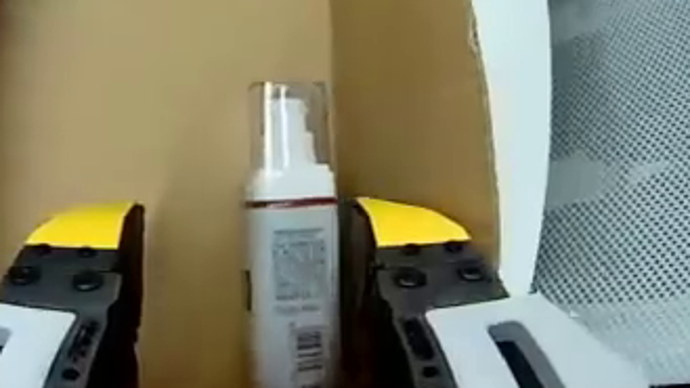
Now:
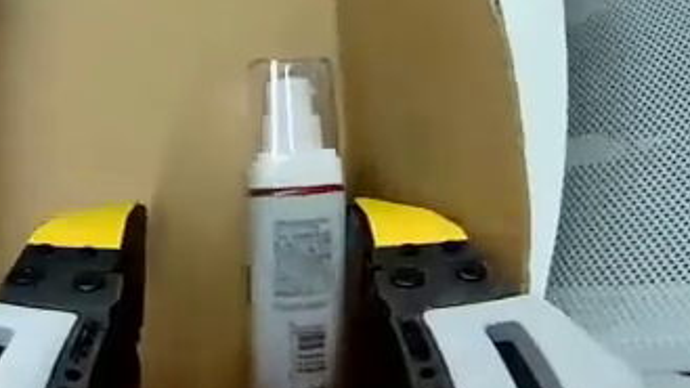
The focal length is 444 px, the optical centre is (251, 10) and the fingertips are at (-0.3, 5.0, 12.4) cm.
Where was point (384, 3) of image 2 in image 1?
[370, 33]
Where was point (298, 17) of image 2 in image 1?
[295, 43]
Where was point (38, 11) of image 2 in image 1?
[50, 26]
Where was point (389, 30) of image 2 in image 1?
[373, 58]
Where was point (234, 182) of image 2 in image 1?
[232, 193]
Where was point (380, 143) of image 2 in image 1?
[364, 158]
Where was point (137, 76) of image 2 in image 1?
[144, 92]
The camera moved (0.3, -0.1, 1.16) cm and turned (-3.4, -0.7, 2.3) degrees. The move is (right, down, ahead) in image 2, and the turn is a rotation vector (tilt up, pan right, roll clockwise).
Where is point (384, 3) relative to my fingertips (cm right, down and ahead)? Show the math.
In image 1: (370, 33)
Lens distortion: small
Corrected for the turn = (370, 33) rotated by (3.4, 0.7, -2.3) degrees = (376, 2)
Disparity in x = 376 - 384 = -8 px, too small to triangulate
Estimated depth ≈ 13.6 cm
Right of the camera = (x - centre x) · depth / focal length = (384 - 251) · 13.6 / 444 = 4.1 cm
Down from the camera = (y - centre y) · depth / focal length = (3 - 10) · 13.6 / 444 = -0.2 cm
From the fingertips = (right, down, depth) - fingertips = (4.1, -0.2, 13.6) - (-0.3, 5.0, 12.4) = (4.4, -5.2, 1.2) cm
Between the fingers? no
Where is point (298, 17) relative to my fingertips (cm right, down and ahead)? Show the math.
In image 1: (295, 43)
Lens distortion: small
Corrected for the turn = (295, 43) rotated by (3.4, 0.7, -2.3) degrees = (301, 15)
Disparity in x = 301 - 298 = 3 px, too small to triangulate
Estimated depth ≈ 17.0 cm
Right of the camera = (x - centre x) · depth / focal length = (298 - 251) · 17.0 / 444 = 1.8 cm
Down from the camera = (y - centre y) · depth / focal length = (17 - 10) · 17.0 / 444 = 0.3 cm
From the fingertips = (right, down, depth) - fingertips = (1.8, 0.3, 17.0) - (-0.3, 5.0, 12.4) = (2.1, -4.7, 4.6) cm
Between the fingers? no
